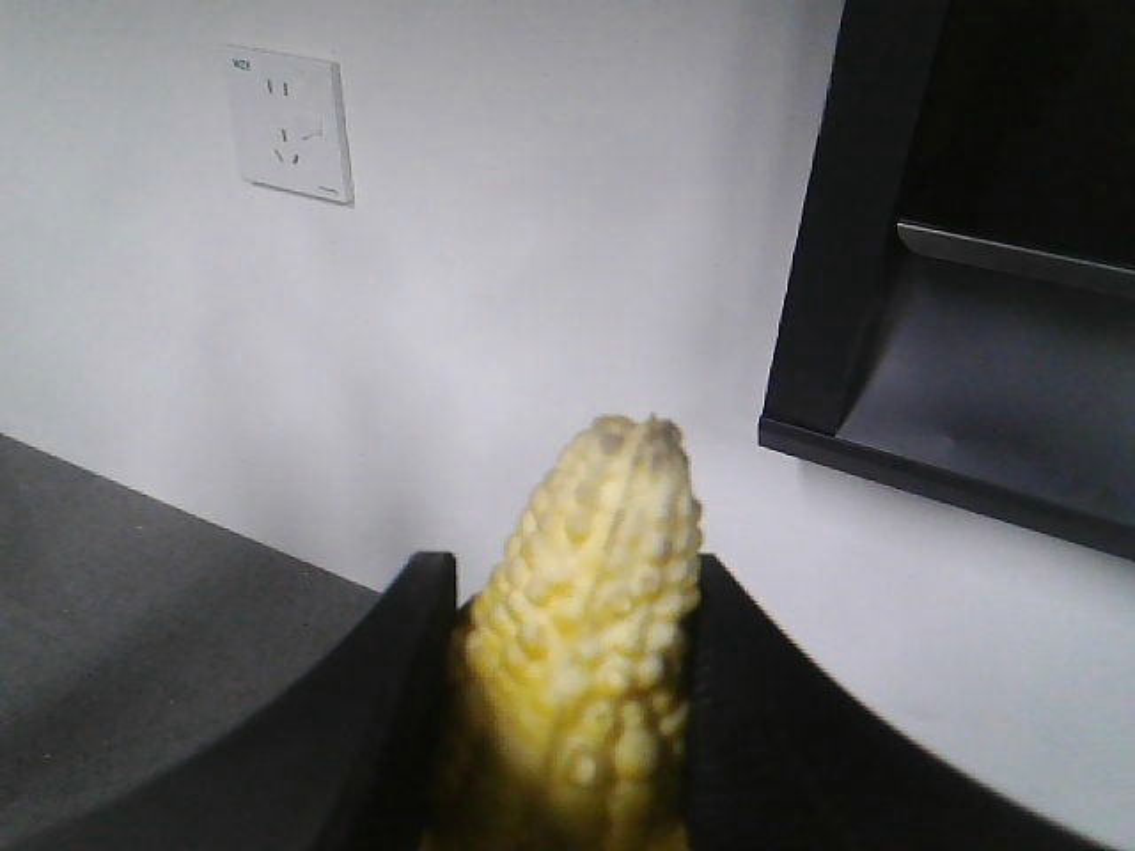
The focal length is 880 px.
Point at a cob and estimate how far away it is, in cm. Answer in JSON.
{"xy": [561, 749], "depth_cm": 8.5}
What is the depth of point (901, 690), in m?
0.568
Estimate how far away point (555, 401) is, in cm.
58.2
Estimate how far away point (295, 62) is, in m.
0.538
